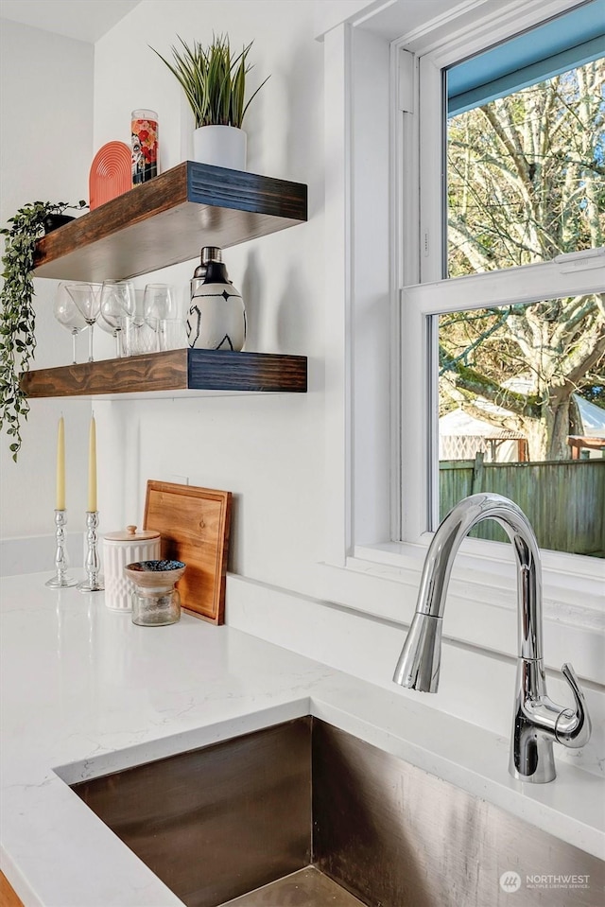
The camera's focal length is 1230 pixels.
Between the wine glass at (68, 315) and the spot at pixel (418, 252), the nearer to the camera turns out to be the spot at pixel (418, 252).
Looking through the camera, the pink candle in glass jar at (144, 146) is about 248cm away.
Measured from the camera, the lid of canister at (131, 534) is 262cm away.
Comparing how far the spot at pixel (27, 220) and the spot at pixel (387, 139) are from the camera, the nearer is the spot at pixel (387, 139).
The camera is separated from the spot at pixel (449, 772) by 188cm.
